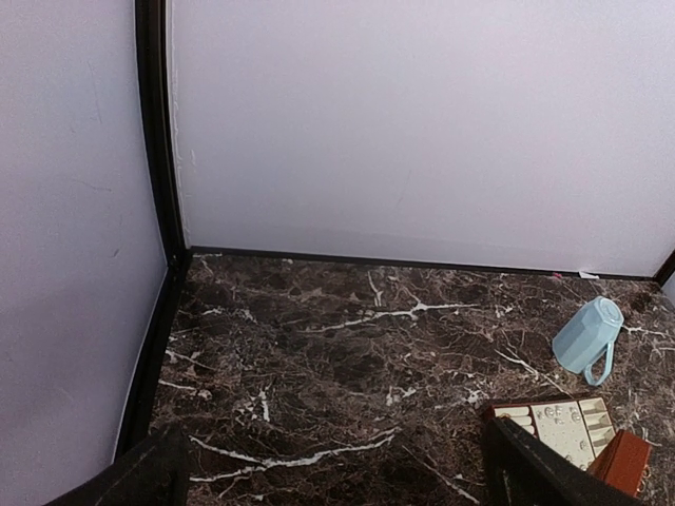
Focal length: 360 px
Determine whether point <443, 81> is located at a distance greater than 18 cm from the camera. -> yes
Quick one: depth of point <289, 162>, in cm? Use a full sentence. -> Seen from the camera, point <289, 162> lies at a depth of 50 cm.
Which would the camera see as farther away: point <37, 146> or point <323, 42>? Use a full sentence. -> For point <37, 146> versus point <323, 42>, the deeper object is point <323, 42>.
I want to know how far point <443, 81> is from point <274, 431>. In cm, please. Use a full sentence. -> The distance separating point <443, 81> and point <274, 431> is roughly 47 cm.
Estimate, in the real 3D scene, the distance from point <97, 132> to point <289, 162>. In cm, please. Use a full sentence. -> Between point <97, 132> and point <289, 162>, the distance is 26 cm.
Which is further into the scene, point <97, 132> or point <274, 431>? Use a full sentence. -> Between point <97, 132> and point <274, 431>, the one lying at greater depth is point <274, 431>.
